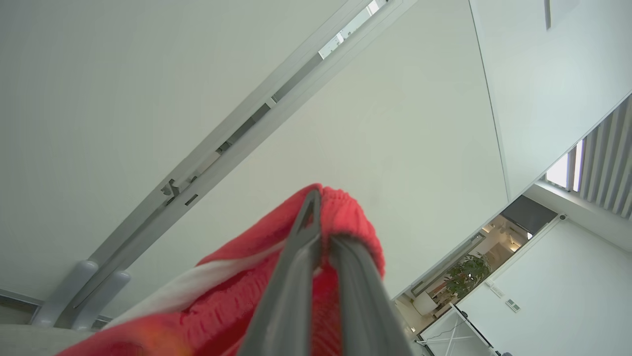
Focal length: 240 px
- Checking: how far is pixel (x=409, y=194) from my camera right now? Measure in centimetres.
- Maybe 78.7 cm.
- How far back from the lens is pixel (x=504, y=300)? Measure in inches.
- 110.8 in or so.
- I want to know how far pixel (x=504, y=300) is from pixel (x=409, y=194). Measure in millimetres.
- I'd say 3163 mm.
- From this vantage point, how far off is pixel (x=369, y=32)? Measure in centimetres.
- Somewhere near 48.6 cm.
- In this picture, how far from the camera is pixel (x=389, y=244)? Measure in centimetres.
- Somewhere near 88.7 cm.
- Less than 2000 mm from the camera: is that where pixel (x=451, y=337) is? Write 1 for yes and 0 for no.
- 0
